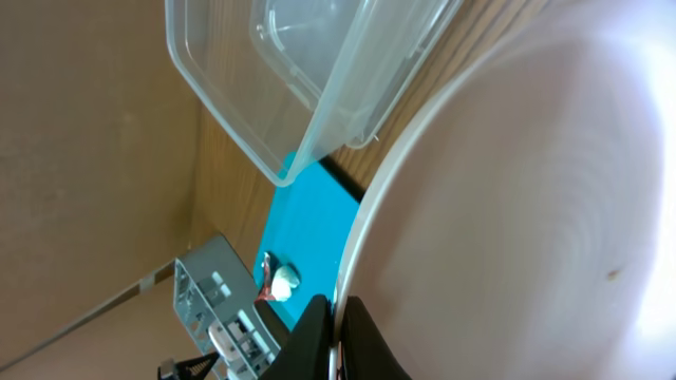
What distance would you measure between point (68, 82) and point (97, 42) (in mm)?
59

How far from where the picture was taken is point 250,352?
0.677 meters

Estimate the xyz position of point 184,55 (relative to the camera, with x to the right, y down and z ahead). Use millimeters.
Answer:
(-141, -125, 318)

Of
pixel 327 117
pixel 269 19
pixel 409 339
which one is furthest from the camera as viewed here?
pixel 269 19

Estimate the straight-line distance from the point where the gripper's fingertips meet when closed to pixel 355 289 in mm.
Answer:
11

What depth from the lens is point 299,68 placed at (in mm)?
357

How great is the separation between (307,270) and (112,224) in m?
0.413

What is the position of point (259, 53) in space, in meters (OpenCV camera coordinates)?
(-0.085, -0.153, 0.385)

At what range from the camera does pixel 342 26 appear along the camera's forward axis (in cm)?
29.7

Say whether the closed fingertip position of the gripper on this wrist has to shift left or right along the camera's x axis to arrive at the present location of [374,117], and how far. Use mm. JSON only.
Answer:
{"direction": "right", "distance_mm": 36}

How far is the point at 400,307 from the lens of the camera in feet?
0.390

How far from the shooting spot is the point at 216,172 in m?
0.645

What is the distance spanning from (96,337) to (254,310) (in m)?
0.727

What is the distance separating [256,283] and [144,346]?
27.84 inches

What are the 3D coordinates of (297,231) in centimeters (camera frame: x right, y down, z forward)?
(-5.6, 6.4, 51.1)

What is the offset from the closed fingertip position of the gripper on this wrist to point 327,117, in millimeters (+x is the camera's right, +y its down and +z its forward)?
(-4, -81, 126)

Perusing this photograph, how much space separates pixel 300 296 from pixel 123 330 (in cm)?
87.0

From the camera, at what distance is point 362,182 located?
0.369 metres

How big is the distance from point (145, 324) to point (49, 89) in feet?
3.332

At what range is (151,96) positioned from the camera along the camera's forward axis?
0.487 m

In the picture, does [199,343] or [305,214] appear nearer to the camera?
[305,214]

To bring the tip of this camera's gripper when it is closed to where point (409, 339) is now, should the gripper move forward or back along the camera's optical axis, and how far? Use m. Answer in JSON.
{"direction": "forward", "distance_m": 0.028}

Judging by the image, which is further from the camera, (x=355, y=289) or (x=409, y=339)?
(x=409, y=339)

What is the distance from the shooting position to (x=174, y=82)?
498 millimetres

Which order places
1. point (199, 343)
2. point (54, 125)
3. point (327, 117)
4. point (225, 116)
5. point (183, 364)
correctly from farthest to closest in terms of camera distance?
1. point (199, 343)
2. point (183, 364)
3. point (54, 125)
4. point (225, 116)
5. point (327, 117)

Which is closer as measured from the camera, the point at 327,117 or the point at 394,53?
the point at 327,117

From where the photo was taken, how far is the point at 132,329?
1130mm
